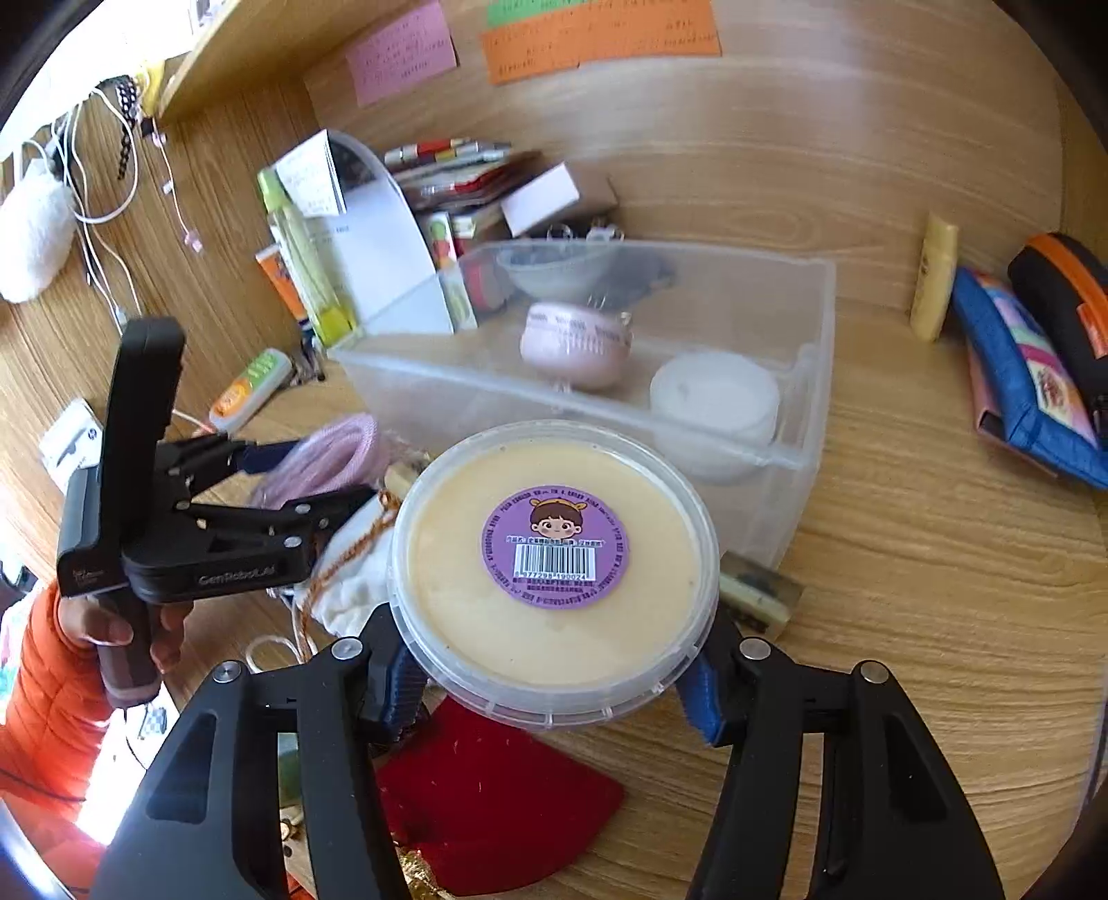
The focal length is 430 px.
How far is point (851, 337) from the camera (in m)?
0.253
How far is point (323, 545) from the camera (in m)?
0.168
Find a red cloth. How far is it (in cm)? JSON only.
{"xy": [485, 811], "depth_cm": 10.7}
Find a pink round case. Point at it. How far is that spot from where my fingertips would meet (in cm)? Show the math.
Where the fingertips would meet: at (550, 578), depth: about 12.9 cm
Pink round case: at (575, 340), depth: about 20.7 cm
Ahead = object depth - fingertip depth = 20.7 - 12.9 = 7.8 cm
Right of the fingertips: about 1.3 cm
Down from the fingertips: about -9.6 cm
Total distance = sqrt(ahead^2 + right^2 + down^2) = sqrt(7.8^2 + 1.3^2 + (-9.6)^2) = 12.4 cm
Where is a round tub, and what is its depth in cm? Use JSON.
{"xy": [555, 568], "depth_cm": 7.9}
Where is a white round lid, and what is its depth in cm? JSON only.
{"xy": [714, 399], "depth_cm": 18.5}
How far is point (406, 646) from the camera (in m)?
0.078
